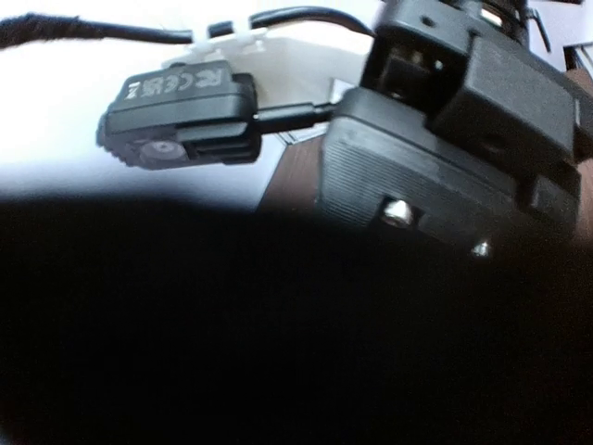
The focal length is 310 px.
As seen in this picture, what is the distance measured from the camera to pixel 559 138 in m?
0.043

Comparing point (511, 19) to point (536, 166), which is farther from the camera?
point (511, 19)

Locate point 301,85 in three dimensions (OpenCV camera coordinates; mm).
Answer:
(-1, -44, 87)

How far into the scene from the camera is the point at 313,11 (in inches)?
2.82

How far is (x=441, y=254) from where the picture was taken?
0.063 m

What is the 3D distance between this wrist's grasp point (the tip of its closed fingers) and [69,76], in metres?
0.668

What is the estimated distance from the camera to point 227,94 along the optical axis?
7.7 cm

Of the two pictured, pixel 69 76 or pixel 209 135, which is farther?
pixel 69 76

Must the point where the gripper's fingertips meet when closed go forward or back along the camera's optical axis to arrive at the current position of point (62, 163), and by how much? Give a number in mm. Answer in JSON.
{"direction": "forward", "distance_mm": 335}

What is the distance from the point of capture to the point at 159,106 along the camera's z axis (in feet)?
0.251

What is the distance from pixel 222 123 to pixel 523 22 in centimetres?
11.1

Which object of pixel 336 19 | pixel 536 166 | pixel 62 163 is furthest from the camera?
pixel 62 163

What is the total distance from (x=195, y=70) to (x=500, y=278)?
9.6 centimetres

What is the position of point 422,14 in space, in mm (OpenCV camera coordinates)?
(22, -41, 46)

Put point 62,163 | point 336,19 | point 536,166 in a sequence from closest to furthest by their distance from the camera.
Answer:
point 536,166 < point 336,19 < point 62,163

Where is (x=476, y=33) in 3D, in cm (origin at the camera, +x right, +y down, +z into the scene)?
(3.3, -3.8, 4.5)

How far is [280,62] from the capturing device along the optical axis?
0.081 meters

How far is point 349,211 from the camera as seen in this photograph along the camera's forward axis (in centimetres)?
6.0

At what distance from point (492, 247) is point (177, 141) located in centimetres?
8.9

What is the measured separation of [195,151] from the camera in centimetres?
9.3

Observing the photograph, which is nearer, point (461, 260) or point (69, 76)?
point (461, 260)

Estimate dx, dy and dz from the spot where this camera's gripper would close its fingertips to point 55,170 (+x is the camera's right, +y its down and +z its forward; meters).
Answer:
(-0.435, -0.161, 0.323)

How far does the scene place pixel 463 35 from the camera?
0.046 metres

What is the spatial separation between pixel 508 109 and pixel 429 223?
2.8cm

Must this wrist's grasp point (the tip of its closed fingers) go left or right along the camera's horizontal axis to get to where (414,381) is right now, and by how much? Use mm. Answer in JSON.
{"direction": "right", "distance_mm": 25}
